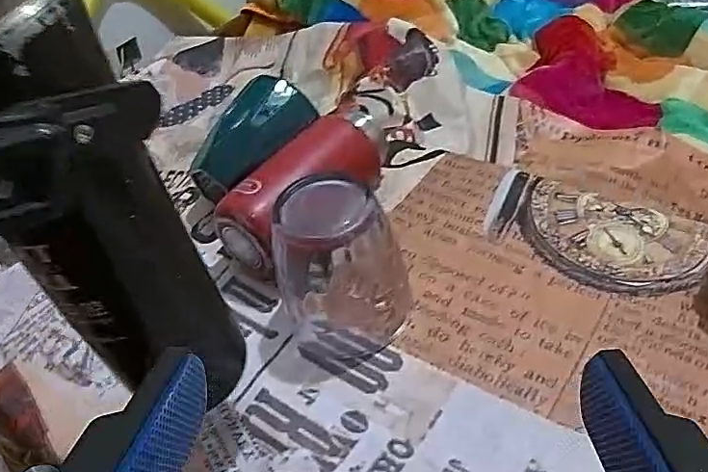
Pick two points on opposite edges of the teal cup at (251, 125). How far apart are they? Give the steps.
Real span ≈ 9.8 cm
Endpoints: (192, 176), (297, 87)
Span in the image = √((297 - 192)² + (176 - 87)²) = 138 px
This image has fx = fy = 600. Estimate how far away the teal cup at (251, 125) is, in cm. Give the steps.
Distance = focal length · real span / span in the image = 600 · 9.8 / 138 = 42.6 cm
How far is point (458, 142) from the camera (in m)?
0.588
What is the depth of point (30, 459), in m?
0.315
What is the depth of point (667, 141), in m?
0.516
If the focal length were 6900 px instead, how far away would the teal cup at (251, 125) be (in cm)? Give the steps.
Distance = focal length · real span / span in the image = 6900 · 9.8 / 138 = 490.0 cm
